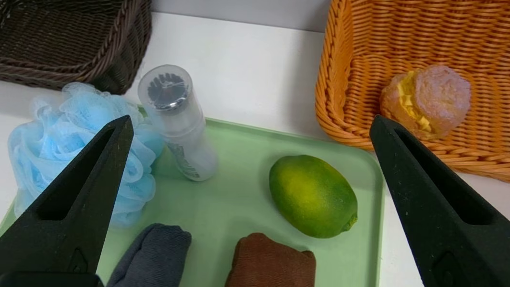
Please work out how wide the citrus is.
0.087m

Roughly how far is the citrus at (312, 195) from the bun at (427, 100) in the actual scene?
0.140m

